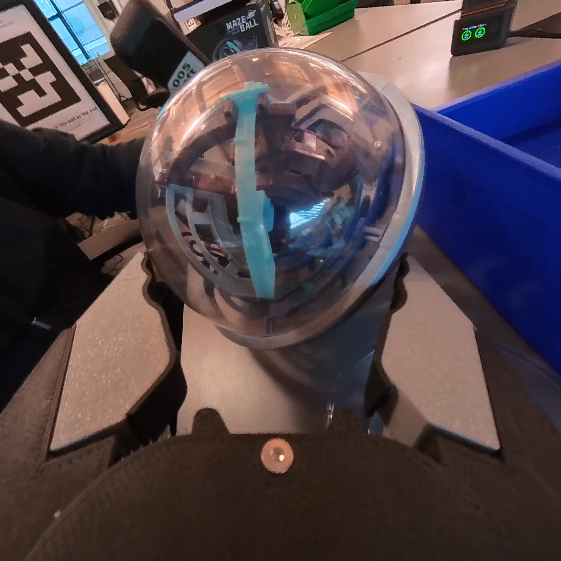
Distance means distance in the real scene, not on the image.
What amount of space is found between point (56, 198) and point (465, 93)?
0.590m

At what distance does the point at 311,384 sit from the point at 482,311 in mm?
117

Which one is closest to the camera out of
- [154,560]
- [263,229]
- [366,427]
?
[154,560]

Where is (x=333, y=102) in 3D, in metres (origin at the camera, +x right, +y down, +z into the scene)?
(0.021, -0.073, 0.107)

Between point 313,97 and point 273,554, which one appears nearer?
point 273,554

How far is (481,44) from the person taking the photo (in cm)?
42.2

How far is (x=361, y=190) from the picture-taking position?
4.07 inches

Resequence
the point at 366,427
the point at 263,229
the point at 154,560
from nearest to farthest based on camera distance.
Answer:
the point at 154,560, the point at 263,229, the point at 366,427

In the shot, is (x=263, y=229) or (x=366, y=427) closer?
(x=263, y=229)

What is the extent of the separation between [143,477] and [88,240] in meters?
0.640

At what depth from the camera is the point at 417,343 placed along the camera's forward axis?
0.080m

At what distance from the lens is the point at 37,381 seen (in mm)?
67

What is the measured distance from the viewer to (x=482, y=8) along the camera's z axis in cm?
39.9

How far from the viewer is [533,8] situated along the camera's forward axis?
1.575 ft

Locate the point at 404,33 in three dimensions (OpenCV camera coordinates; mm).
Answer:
(304, -609, 639)

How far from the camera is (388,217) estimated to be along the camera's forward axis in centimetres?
10.2

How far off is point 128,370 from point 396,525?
6.5 centimetres

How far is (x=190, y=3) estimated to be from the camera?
0.494 meters

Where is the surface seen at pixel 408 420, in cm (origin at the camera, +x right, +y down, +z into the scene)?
(3.0, 3.2, 6.5)

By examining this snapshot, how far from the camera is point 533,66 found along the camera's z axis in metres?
0.346

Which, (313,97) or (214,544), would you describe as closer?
(214,544)

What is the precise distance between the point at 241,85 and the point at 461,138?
10.5cm

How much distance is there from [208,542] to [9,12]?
3.295 feet
